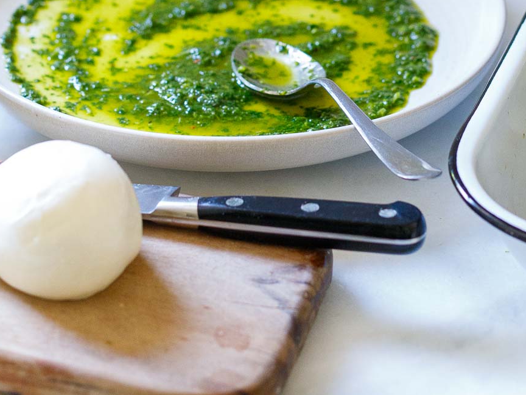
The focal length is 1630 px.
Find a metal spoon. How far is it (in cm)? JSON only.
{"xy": [306, 72], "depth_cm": 86.0}
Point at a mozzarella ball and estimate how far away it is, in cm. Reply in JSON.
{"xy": [50, 219], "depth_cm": 71.4}
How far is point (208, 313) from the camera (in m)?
0.72
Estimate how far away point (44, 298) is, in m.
0.72
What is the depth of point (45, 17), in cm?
93.0
